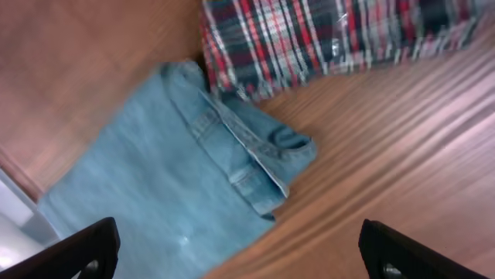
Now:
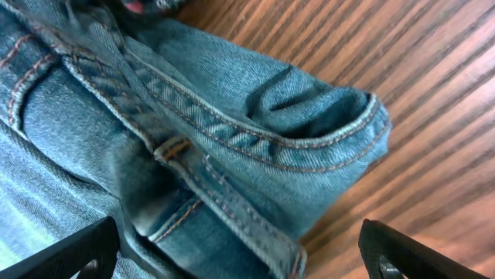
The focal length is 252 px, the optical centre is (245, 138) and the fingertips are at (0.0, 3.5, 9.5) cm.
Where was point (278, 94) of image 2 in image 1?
[281, 135]
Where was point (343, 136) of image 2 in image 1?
[302, 152]
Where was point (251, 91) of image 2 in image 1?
[271, 132]
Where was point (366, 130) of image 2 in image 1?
[309, 149]
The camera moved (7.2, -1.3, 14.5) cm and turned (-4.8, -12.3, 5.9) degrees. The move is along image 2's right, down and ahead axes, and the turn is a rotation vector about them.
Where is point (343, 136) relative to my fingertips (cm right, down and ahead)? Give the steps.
Same point in image 1: (302, 152)
Lens distortion: small, but the shift is too small to rely on once the turn is undone
Depth ≈ 8.1 cm
Right of the camera = (x - centre x) × depth / focal length = (343 - 245) × 8.1 / 252 = 3.1 cm
Down from the camera = (y - centre y) × depth / focal length = (136 - 138) × 8.1 / 252 = -0.1 cm
From the fingertips = (right, down, depth) - fingertips = (3.1, -0.1, 8.1) - (0.0, 3.5, 9.5) = (3.1, -3.6, -1.4) cm
If I closed now, would that point be between the fingertips? no
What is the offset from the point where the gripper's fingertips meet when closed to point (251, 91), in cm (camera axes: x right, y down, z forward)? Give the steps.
Same point in image 1: (271, 132)
Lens distortion: small
Corrected for the turn = (271, 132) rotated by (4.8, 12.3, -5.9) degrees = (326, 104)
Shift in x = 326 - 251 = 75 px
Pixels from centre = 326 - 245 = 81 px
Depth = (focal length × move right - pixels from centre × move ahead) / shift = (252 × 7.2 - 81 × 14.5) / 75 = (1814.4 - 1174.5) / 75 = 639.9 / 75 = 8.5 cm
Right of the camera = (x - centre x) × depth / focal length = (251 - 245) × 8.5 / 252 = 0.2 cm
Down from the camera = (y - centre y) × depth / focal length = (91 - 138) × 8.5 / 252 = -1.6 cm
From the fingertips = (right, down, depth) - fingertips = (0.2, -1.6, 8.5) - (0.0, 3.5, 9.5) = (0.2, -5.1, -1.0) cm
If I closed now, would that point be between the fingertips? no
